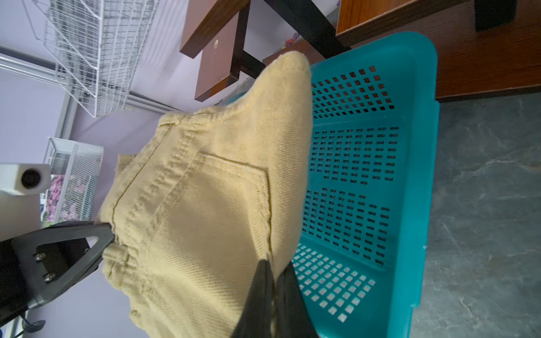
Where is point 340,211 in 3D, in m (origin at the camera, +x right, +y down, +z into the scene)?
(0.107, 0.063, 0.284)

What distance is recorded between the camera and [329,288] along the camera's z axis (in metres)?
0.222

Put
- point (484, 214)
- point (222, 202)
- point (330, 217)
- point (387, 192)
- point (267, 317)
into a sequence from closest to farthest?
point (267, 317), point (222, 202), point (484, 214), point (387, 192), point (330, 217)

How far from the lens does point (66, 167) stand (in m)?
0.491

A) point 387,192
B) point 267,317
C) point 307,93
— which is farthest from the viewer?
point 387,192

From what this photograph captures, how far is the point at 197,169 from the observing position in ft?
0.517

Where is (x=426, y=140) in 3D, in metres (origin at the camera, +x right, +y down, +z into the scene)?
(0.119, -0.018, 0.143)

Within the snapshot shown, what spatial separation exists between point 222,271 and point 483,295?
242mm

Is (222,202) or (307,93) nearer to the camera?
(307,93)

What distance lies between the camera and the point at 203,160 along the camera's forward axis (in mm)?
158

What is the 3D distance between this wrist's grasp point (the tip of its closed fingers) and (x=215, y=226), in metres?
0.049

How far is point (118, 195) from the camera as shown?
7.36 inches

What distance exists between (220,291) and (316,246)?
0.736ft

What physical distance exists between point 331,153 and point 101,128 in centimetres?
72.8

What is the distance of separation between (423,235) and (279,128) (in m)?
0.129

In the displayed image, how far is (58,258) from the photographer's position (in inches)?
7.28

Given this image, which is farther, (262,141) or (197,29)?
(197,29)

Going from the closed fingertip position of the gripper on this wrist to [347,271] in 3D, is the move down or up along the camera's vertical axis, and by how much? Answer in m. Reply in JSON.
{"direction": "down", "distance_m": 0.077}

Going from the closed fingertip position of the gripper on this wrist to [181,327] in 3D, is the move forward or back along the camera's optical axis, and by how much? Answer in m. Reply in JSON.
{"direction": "forward", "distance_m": 0.021}

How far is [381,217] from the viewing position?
243 millimetres

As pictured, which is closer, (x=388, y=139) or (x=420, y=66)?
(x=420, y=66)

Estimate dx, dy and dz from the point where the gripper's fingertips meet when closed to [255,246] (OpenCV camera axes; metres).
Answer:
(-0.008, -0.011, 0.006)

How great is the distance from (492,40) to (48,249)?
46.6 cm

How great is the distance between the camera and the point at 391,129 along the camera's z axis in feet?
0.823

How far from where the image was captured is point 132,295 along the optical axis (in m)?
0.156

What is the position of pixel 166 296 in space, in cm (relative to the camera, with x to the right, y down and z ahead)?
(-7.1, 8.4, 13.1)

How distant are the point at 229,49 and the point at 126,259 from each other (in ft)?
0.869
